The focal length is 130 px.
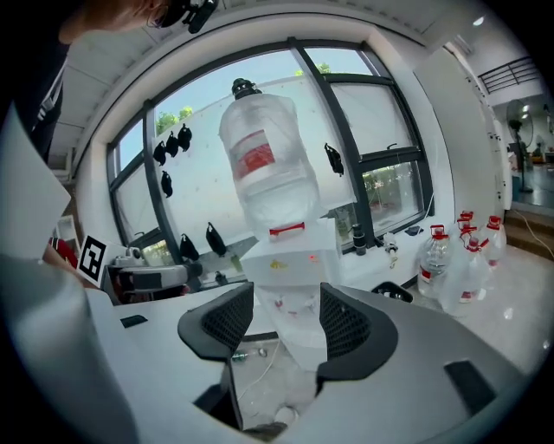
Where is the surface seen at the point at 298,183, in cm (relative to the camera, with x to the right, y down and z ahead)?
(3.9, -10.1, 33.4)

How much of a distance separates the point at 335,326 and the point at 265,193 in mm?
315

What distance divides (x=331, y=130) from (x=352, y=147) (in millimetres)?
223

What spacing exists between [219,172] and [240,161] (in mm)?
762

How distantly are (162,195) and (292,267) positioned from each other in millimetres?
1360

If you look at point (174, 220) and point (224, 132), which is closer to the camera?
point (224, 132)

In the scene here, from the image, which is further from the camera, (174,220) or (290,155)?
(174,220)

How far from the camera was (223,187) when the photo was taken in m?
0.974

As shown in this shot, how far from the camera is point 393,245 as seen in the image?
30.69 inches

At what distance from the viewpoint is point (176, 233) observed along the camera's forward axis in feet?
3.342

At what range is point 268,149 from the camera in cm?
31.2

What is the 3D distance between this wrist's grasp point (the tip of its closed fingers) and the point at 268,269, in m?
0.262

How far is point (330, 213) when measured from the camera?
101.7cm

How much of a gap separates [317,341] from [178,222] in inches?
52.55

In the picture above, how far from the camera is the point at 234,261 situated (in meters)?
1.091

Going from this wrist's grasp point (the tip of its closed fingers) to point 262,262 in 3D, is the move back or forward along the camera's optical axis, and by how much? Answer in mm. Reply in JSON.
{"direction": "forward", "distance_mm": 249}

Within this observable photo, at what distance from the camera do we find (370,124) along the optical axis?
84.0 cm

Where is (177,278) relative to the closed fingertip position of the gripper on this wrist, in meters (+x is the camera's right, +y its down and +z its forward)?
(-0.127, 0.018, 0.023)

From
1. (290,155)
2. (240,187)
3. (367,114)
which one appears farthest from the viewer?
(367,114)

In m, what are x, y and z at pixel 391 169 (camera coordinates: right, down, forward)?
(1.005, -0.486, 0.960)

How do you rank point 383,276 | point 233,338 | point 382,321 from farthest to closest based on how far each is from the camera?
point 383,276 → point 233,338 → point 382,321

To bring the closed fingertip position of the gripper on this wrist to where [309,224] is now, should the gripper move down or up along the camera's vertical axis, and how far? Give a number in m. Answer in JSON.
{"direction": "up", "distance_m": 0.046}

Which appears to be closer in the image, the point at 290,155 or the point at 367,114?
the point at 290,155

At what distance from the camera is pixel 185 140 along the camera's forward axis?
0.875 m

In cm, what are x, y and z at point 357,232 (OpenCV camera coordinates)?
(55.1, 8.2, 90.1)

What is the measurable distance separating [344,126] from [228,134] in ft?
2.999

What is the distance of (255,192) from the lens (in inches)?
13.60
